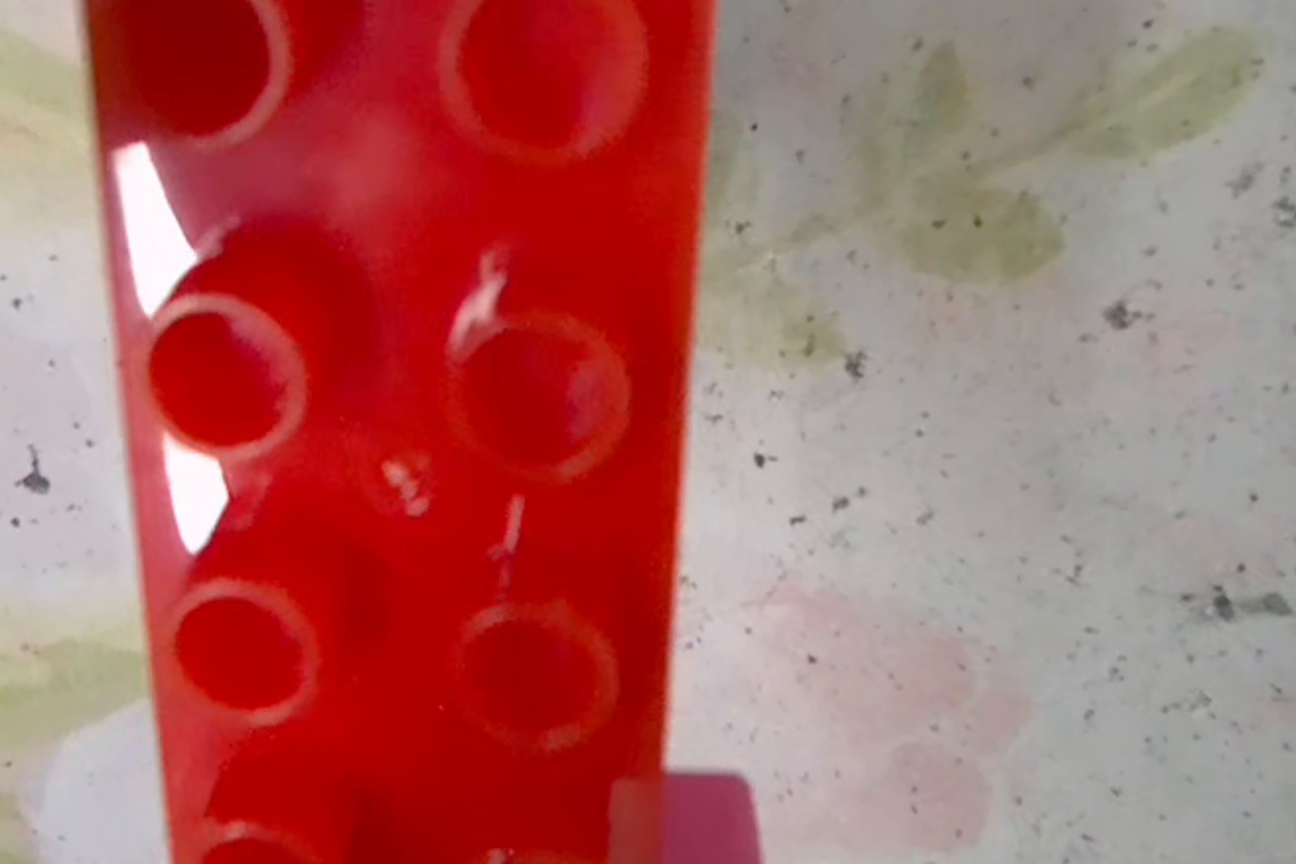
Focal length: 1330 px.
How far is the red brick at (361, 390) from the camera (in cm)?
6.9
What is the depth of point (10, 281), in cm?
20.3
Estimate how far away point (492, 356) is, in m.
0.067
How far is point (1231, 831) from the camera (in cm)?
22.3
